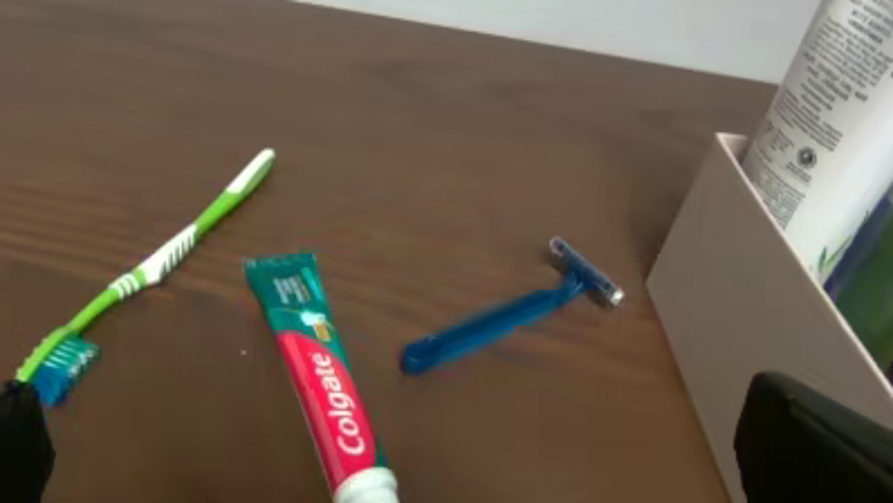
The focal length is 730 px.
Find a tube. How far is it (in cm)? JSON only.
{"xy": [283, 277], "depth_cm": 32.4}
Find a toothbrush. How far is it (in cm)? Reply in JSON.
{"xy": [63, 355], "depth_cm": 27.7}
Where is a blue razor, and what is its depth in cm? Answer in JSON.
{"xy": [488, 326], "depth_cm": 32.3}
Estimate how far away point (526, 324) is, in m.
0.336
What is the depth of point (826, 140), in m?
0.269
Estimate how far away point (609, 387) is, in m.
0.313
